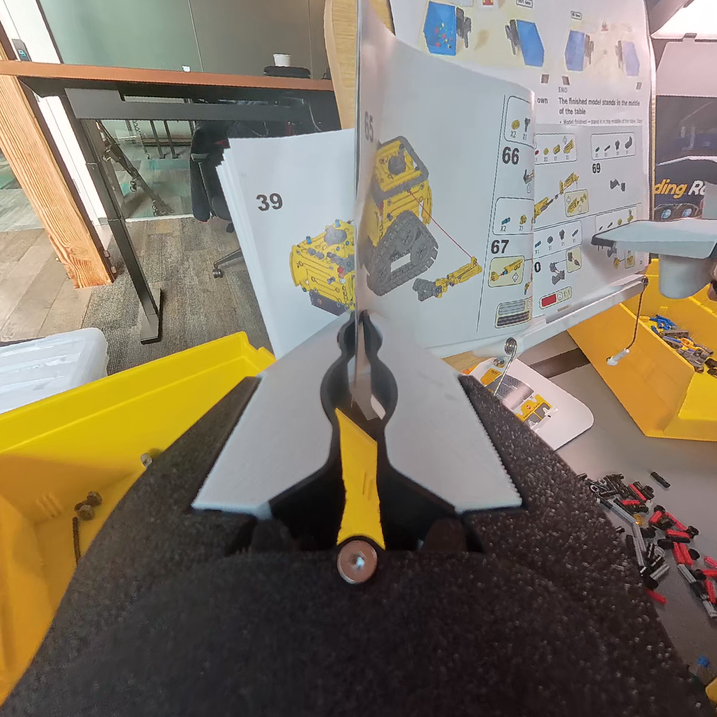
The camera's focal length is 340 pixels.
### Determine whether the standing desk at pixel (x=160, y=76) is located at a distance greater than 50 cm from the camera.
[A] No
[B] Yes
B

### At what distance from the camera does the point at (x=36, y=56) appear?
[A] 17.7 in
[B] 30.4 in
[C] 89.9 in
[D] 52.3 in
C

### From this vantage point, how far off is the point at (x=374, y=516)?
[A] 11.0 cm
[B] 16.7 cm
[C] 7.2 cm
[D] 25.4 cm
D

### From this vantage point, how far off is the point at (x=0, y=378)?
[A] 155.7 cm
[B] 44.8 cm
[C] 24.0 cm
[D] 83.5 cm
D

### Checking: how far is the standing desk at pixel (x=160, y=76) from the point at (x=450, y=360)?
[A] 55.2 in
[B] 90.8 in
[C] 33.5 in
A

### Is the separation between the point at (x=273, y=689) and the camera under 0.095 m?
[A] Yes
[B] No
A

